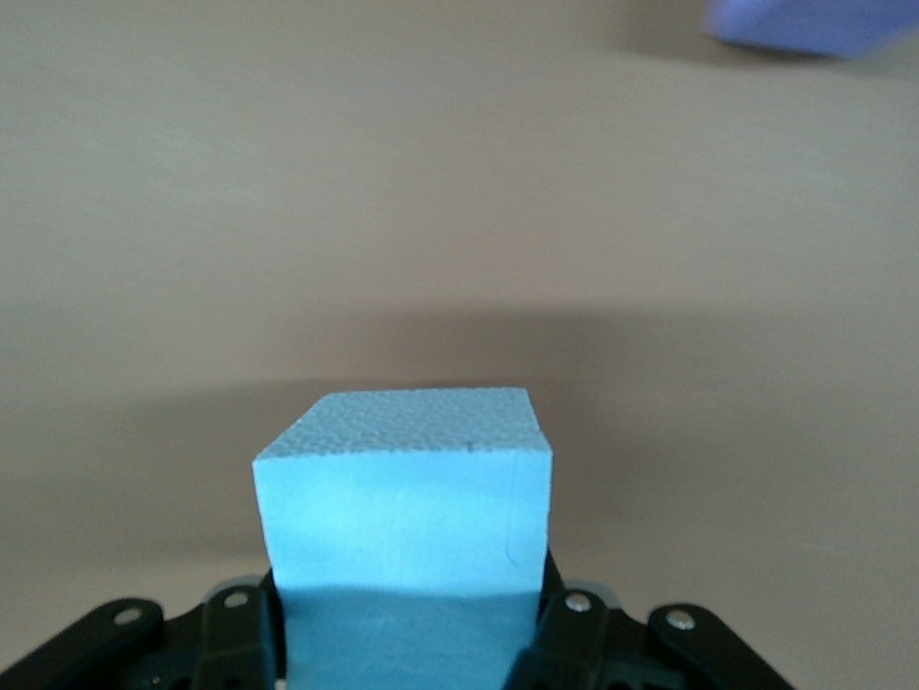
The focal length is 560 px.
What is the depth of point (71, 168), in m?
0.199
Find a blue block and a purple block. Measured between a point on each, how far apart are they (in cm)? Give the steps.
Blue block: at (404, 499), depth ≈ 11.2 cm
Purple block: at (824, 28), depth ≈ 19.4 cm
Difference across the image ≈ 20.0 cm
Depth difference = 19.4 − 11.2 = 8.2 cm
Distance = √(difference across the image² + depth difference²) = √(20.0² + 8.2²) = 21.6 cm
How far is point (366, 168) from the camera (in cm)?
20.9
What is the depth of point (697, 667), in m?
0.094
